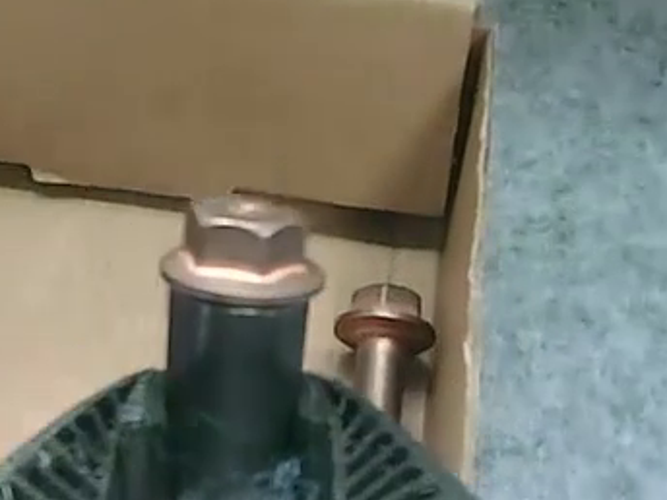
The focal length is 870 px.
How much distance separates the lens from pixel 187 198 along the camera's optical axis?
0.684 feet

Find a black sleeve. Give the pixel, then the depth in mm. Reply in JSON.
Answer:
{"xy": [235, 330], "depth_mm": 104}

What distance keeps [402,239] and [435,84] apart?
4.0 centimetres

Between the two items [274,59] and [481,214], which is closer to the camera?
[481,214]

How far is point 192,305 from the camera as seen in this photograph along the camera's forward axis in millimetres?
104

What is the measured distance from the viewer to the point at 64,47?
7.24 inches

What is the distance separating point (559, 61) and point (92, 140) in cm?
12.2

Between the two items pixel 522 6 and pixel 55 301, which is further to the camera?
pixel 522 6

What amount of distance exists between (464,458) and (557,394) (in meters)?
0.06

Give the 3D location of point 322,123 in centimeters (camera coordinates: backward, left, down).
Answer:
(-18.8, 0.2, -2.7)

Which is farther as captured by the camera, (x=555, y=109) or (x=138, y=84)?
(x=555, y=109)

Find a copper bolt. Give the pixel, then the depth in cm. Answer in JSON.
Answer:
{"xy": [241, 250], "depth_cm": 10.4}

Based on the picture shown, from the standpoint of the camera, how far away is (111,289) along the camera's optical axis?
0.644 ft

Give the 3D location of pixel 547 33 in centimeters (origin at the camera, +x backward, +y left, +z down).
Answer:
(-23.8, -5.7, -5.8)

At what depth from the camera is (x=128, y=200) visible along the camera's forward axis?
0.21 m

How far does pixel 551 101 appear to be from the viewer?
0.23m

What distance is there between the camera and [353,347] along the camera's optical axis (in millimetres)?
182

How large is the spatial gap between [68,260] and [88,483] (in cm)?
11.1

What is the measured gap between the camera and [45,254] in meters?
0.20
